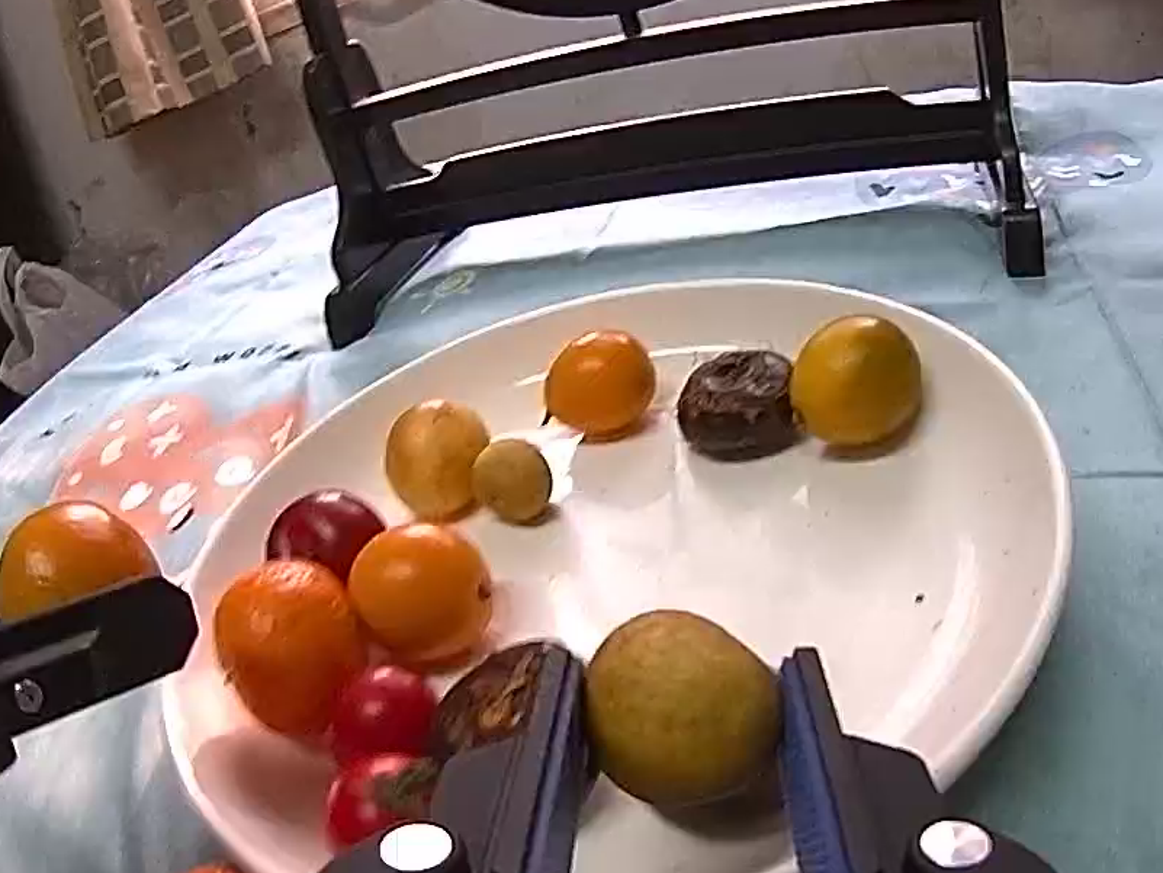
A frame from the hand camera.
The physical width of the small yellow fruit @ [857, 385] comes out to 0.040 meters.
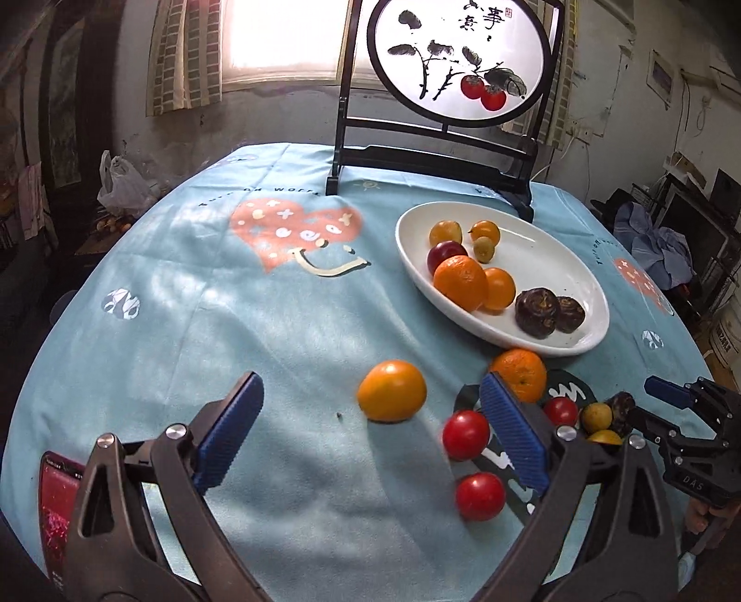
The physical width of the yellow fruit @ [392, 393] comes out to 0.042 meters.
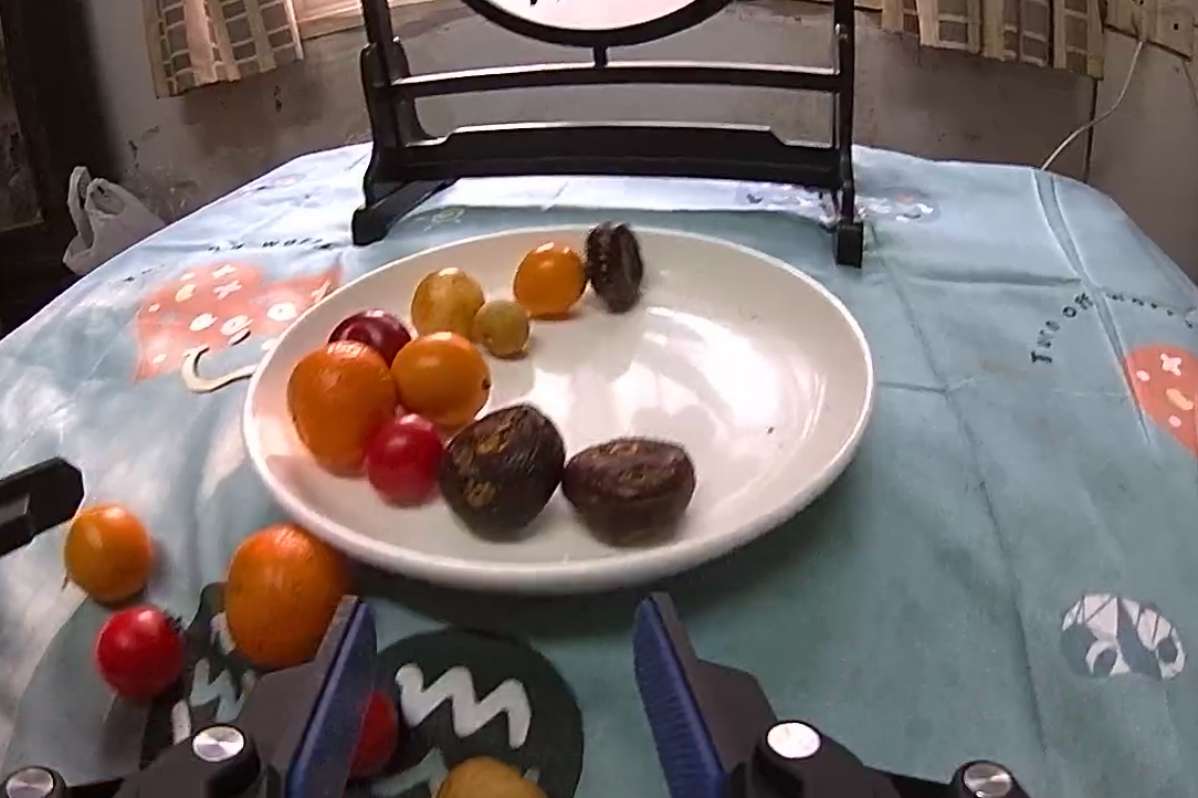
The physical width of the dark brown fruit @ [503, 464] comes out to 0.042 meters.
